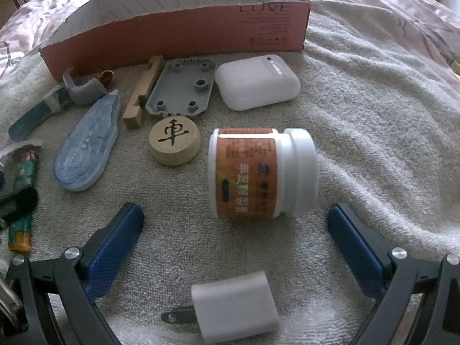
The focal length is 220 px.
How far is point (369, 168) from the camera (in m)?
0.12
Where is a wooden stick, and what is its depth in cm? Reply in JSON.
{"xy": [133, 114], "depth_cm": 13.6}
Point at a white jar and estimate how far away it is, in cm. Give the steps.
Location: (262, 172)
Opposite edges: (208, 173), (318, 173)
Apparent span = 318 - 208 = 110 px
Physical span ≈ 4.2 cm
Distance = focal length × physical span / apparent span = 220 × 4.2 / 110 = 8.4 cm
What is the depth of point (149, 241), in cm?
9.7
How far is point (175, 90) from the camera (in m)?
0.16
